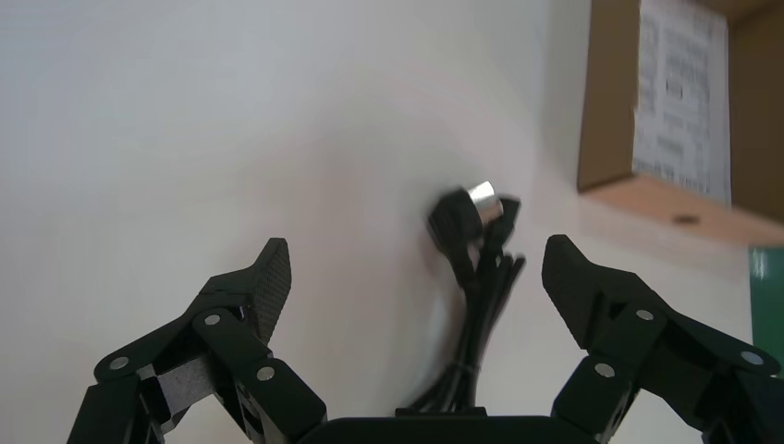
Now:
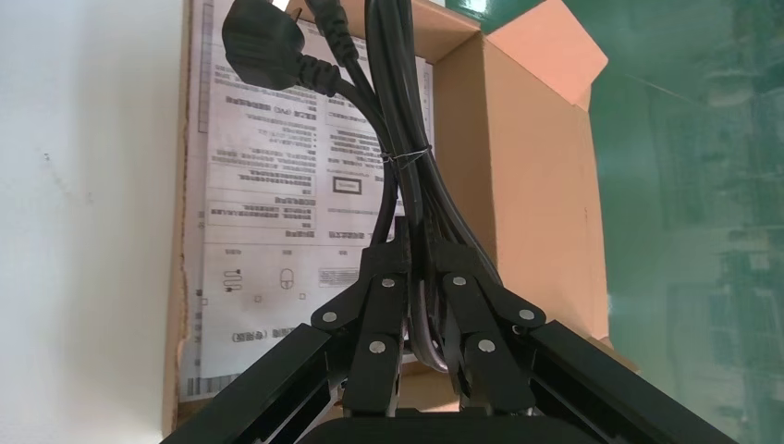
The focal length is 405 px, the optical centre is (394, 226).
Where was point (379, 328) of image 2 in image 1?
on the gripper
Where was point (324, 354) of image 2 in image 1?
on the gripper
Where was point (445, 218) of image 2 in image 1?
moved
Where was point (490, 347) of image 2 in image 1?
on the gripper
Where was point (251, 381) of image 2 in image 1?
on the gripper
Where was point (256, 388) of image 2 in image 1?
on the gripper
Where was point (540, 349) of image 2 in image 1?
on the gripper
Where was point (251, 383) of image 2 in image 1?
on the gripper
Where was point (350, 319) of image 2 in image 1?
on the gripper
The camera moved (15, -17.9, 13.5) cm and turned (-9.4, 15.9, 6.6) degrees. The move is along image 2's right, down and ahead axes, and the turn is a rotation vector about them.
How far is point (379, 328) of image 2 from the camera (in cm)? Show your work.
Match in image 1: it moves with the camera, so can't triangulate
Depth by eye ≈ 9.5 cm
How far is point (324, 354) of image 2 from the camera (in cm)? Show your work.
Match in image 1: it moves with the camera, so can't triangulate
Depth by eye ≈ 9.3 cm
